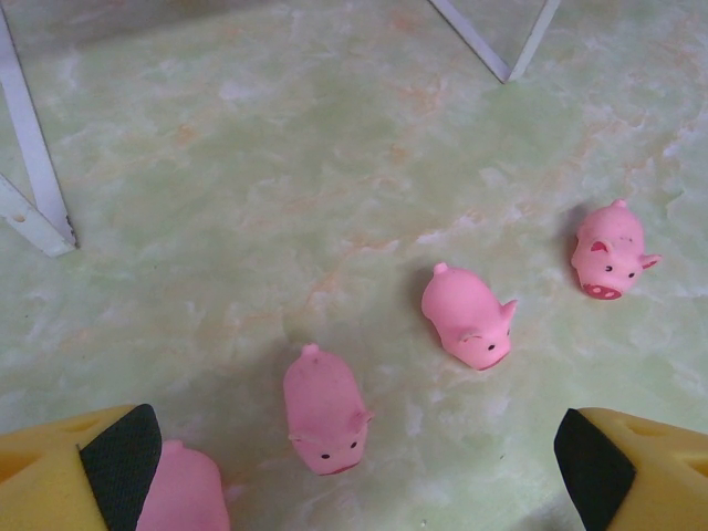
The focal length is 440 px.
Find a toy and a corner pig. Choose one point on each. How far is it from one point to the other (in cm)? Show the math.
Toy: pixel (470, 321), depth ≈ 18.4 cm
Corner pig: pixel (608, 259), depth ≈ 20.5 cm
Difference across the image ≈ 7.7 cm
Depth difference = 20.5 - 18.4 = 2.1 cm
Total distance = √(difference across the image² + depth difference²) = √(7.7² + 2.1²) = 8.0 cm
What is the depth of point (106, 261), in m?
0.208
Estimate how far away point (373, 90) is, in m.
0.275
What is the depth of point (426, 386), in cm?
19.5
